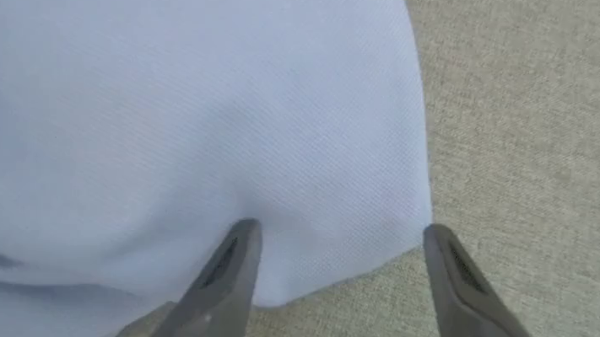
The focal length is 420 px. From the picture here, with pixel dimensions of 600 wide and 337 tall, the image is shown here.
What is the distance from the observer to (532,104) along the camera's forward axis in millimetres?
140

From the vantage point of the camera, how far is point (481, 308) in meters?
0.075

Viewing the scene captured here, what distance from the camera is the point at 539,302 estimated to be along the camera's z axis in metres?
0.117

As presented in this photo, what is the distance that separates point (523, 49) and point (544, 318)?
0.094 metres

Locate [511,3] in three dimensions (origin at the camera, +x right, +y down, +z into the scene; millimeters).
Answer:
(80, -62, 155)

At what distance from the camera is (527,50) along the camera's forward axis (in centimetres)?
14.8

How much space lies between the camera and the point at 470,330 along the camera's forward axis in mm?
75

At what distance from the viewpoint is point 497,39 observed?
14.9 centimetres

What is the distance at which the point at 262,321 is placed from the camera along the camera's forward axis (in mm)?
119

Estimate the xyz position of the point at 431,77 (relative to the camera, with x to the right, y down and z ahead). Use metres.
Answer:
(0.045, -0.031, 0.142)

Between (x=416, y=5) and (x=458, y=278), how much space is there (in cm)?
10.8

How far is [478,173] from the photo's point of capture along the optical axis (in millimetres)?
130

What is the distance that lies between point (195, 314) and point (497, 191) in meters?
0.099

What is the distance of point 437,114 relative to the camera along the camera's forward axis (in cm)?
13.7

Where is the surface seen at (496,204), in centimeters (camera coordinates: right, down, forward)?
(6.3, 1.1, 12.7)
